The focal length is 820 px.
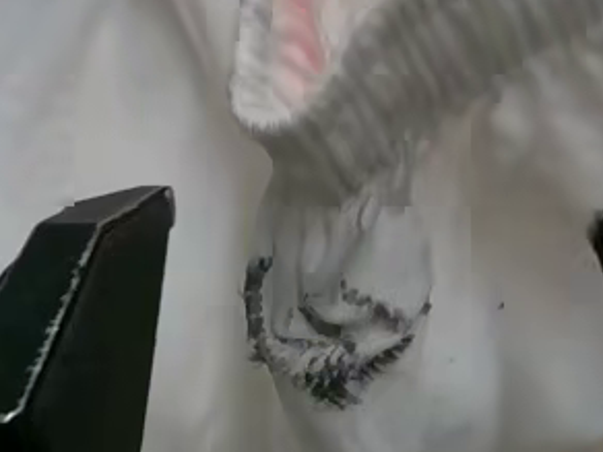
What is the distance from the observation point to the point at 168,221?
0.304 feet

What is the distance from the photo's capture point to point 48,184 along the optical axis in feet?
0.688

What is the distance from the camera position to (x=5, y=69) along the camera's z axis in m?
0.222

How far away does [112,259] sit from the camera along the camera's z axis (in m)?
0.076

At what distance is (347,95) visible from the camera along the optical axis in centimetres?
9.1

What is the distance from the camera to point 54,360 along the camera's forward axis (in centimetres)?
6.3

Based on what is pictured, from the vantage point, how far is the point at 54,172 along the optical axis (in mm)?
212
